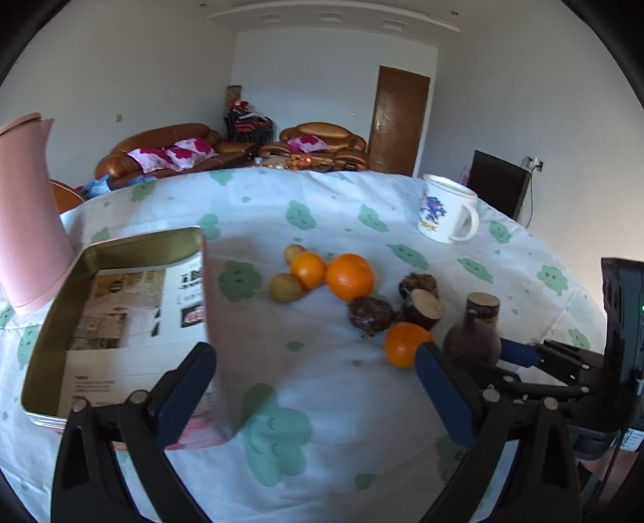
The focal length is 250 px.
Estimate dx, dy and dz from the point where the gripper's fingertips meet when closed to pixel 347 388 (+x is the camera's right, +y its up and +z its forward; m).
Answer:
(0.024, -0.045, 0.029)

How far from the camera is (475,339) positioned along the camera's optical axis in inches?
5.88

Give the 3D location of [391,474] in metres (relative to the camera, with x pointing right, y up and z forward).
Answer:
(0.047, -0.121, 0.107)

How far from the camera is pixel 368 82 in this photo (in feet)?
10.154

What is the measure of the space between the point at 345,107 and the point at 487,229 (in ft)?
13.361

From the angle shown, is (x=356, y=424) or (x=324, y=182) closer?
(x=356, y=424)

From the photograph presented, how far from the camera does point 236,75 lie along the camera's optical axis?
3188 mm

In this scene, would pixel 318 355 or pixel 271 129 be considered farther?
pixel 271 129

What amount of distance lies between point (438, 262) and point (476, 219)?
102mm

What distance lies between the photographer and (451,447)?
4.68 inches

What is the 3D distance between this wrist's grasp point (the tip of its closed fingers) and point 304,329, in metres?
0.071

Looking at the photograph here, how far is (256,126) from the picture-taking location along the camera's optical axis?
331.4 cm

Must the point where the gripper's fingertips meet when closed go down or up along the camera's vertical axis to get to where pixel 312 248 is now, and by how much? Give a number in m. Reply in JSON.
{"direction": "up", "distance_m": 0.069}

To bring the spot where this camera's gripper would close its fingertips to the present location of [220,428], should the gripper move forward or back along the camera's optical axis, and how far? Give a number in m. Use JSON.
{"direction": "back", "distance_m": 0.026}

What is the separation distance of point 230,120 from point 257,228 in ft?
13.507

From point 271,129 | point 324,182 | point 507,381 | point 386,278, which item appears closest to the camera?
point 507,381

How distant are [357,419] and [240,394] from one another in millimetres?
79

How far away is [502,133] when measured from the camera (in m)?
1.315

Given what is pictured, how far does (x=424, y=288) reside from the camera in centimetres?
22.4

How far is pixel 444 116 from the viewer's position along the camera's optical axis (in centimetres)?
262.9

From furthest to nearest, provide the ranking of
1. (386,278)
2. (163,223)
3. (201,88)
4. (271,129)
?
(271,129) > (201,88) > (163,223) > (386,278)

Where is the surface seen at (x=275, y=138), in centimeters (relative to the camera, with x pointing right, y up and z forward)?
(-69.3, 242.9, 386.4)

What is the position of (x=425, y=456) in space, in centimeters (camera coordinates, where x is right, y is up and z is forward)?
(7.2, -11.8, 11.6)

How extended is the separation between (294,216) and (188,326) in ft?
0.795

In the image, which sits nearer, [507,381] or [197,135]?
[507,381]

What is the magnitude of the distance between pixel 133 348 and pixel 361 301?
7.73 inches

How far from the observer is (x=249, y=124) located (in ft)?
10.736
